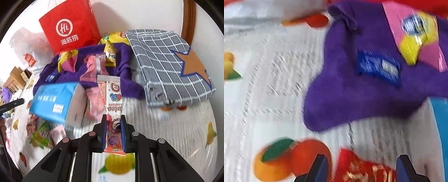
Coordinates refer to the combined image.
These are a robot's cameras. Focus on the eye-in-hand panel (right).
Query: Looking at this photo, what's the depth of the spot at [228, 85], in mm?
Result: Its depth is about 219mm.
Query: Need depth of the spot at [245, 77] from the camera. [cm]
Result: Maybe 22.7cm.
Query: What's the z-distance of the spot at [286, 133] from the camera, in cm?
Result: Its depth is about 18.8cm.
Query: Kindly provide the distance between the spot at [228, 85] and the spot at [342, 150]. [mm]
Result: Looks like 174mm.
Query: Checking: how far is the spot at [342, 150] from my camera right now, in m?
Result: 0.169m, roughly.
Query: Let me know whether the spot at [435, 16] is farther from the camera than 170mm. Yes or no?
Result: Yes
